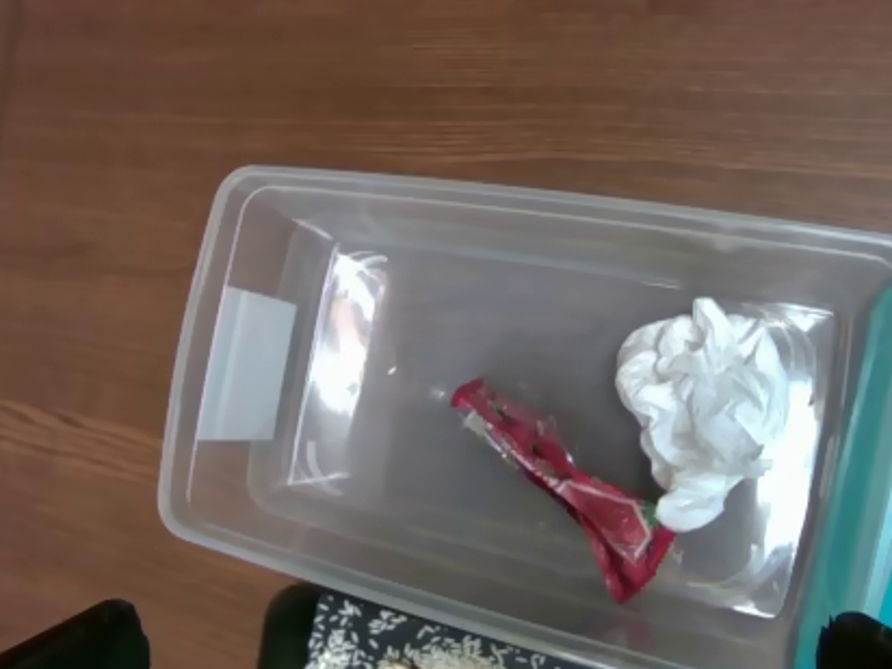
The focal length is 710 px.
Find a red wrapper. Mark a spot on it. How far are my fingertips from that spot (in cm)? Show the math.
Where the fingertips would meet: at (478, 640), depth ≈ 9.5 cm
Red wrapper: at (628, 542), depth ≈ 35.5 cm
Forward = object depth - fingertip depth = 35.5 - 9.5 = 26.0 cm
Right of the fingertips ≈ 7.3 cm
Down from the fingertips ≈ 4.2 cm
Distance = sqrt(forward^2 + right^2 + down^2) = sqrt(26.0^2 + 7.3^2 + 4.2^2) = 27.3 cm
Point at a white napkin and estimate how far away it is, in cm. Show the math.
Pixel: (702, 369)
Edge pixels: (682, 316), (734, 485)
Size in pixels = sqrt((734 - 682)^2 + (485 - 316)^2) = 177 px
Real size ≈ 8.3 cm
Depth = focal length * real size / size in pixels = 710 * 8.3 / 177 = 33.3 cm
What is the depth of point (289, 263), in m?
0.400
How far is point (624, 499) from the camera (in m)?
0.352
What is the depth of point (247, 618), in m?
0.452
